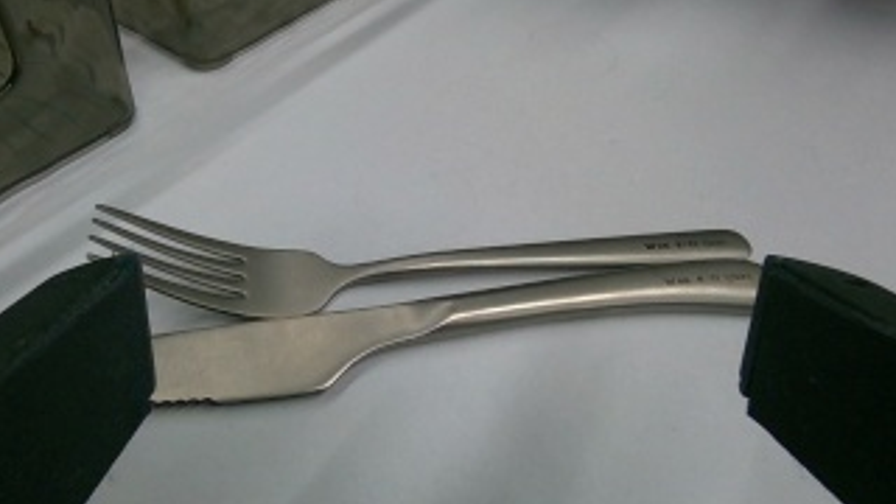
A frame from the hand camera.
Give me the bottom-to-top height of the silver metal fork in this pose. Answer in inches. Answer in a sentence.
The silver metal fork stands 0.6 inches high.
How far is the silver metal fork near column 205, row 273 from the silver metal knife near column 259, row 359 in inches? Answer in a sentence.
The silver metal fork near column 205, row 273 and the silver metal knife near column 259, row 359 are 1.1 inches apart.
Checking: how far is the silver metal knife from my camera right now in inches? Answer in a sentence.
The silver metal knife lies at roughly 6.0 inches from the camera.
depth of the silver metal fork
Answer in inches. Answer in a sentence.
In camera coordinates, the silver metal fork has a depth of 6.4 inches.
